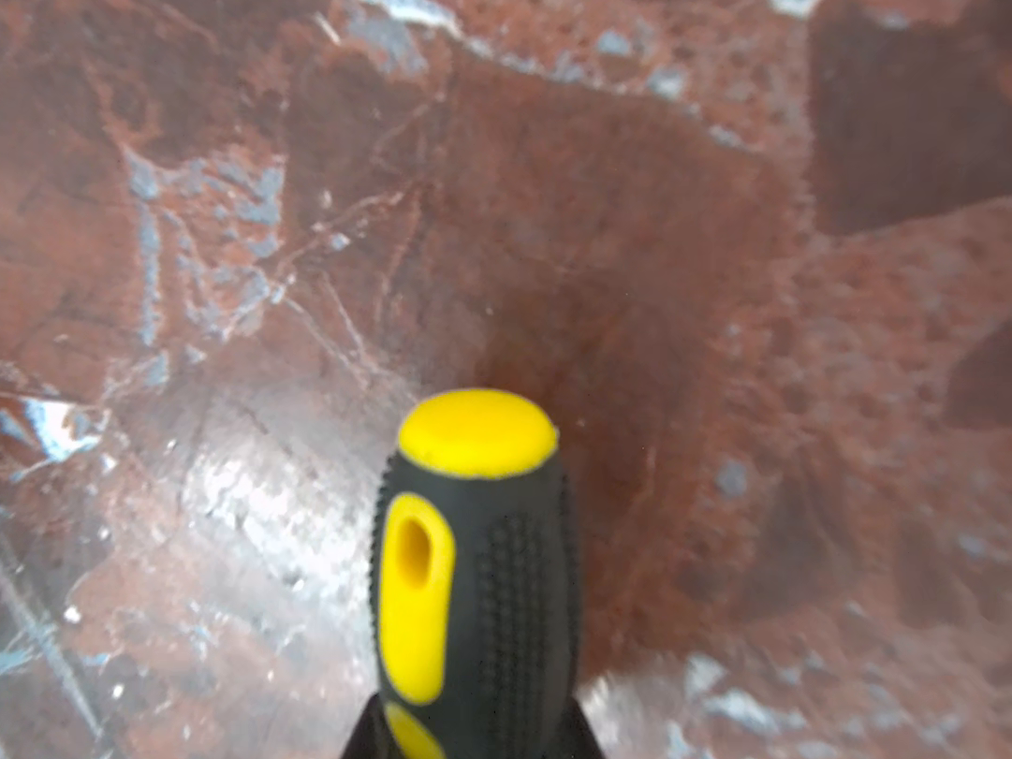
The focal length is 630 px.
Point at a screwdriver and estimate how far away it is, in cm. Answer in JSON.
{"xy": [472, 558], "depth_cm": 6.5}
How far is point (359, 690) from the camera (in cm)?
10.6
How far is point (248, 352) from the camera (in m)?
0.094
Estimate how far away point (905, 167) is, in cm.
7.7
